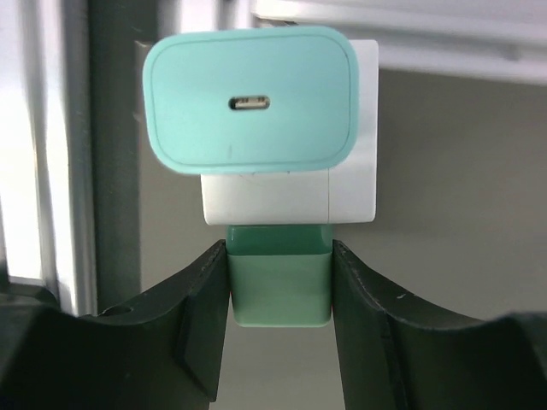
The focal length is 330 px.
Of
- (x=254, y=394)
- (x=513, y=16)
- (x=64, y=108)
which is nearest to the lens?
(x=513, y=16)

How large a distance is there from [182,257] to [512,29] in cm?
19.9

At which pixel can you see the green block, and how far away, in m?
[279, 282], 0.125 m

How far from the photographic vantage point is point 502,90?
15.8 centimetres

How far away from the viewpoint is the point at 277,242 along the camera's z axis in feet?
0.401

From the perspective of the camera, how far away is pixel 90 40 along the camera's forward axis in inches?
6.59

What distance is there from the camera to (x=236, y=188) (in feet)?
0.375

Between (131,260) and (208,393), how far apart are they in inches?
4.49

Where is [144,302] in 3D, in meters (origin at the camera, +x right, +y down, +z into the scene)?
(-0.033, 0.024, 0.081)

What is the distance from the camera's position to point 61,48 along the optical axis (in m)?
0.164

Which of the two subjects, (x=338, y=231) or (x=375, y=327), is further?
(x=338, y=231)

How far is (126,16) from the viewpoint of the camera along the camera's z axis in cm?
16.1

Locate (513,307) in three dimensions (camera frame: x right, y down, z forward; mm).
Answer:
(131, 57, 184)

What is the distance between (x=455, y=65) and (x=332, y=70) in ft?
0.365

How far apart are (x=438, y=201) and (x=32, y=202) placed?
0.719ft

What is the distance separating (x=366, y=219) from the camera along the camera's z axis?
116 mm

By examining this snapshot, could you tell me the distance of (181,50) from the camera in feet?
0.261

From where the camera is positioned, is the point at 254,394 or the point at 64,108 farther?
the point at 254,394
